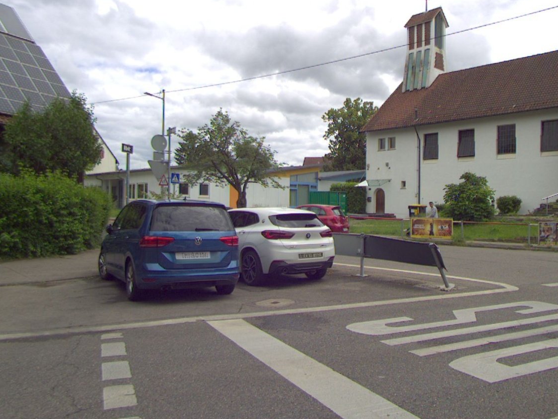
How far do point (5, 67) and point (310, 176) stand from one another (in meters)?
41.6

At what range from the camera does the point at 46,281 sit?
30.5 ft

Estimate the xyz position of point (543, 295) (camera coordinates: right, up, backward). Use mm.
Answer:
(4456, -1381, -8181)

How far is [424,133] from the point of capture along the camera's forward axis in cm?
4267

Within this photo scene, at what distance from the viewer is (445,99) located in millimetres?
42186

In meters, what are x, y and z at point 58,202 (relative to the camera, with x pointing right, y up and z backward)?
(-5.89, 0.20, -13.25)

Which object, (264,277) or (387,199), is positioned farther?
(387,199)

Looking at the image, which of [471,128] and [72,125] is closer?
[72,125]

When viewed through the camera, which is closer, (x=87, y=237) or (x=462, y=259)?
(x=462, y=259)

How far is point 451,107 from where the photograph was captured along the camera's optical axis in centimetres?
4032

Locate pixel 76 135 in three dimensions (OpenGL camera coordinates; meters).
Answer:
(-6.41, 2.27, -15.64)

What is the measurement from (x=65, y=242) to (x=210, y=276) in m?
7.58

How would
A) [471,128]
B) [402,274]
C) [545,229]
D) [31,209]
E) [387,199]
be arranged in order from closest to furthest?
[402,274], [31,209], [545,229], [471,128], [387,199]

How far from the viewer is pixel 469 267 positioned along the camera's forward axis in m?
11.4

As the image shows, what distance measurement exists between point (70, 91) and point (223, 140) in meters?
16.2

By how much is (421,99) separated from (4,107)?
36.6m

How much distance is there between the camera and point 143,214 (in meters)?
7.70

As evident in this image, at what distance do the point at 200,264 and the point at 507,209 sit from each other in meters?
27.6

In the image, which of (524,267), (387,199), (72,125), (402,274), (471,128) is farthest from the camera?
(387,199)

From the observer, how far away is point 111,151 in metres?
68.5

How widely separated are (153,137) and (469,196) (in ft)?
53.8

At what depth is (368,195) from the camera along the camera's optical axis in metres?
46.8

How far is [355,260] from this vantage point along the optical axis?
1294 cm
